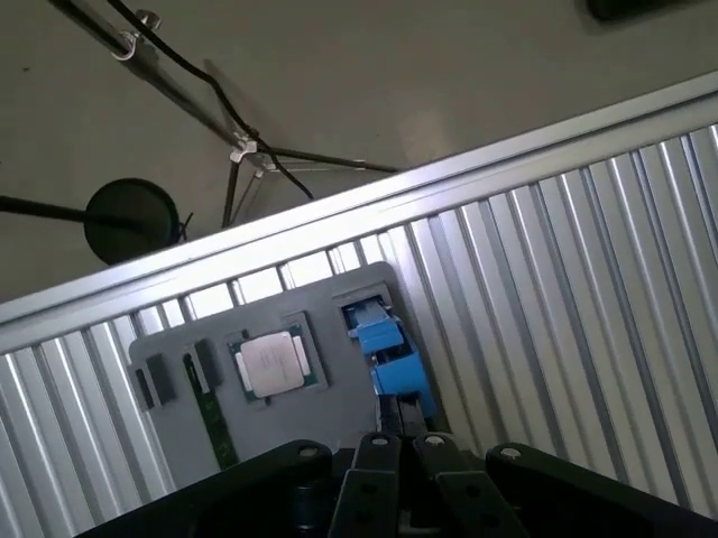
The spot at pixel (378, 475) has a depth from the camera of 0.096 m.
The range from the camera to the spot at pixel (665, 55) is 1.150 m.
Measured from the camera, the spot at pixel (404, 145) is 1.152 m away.
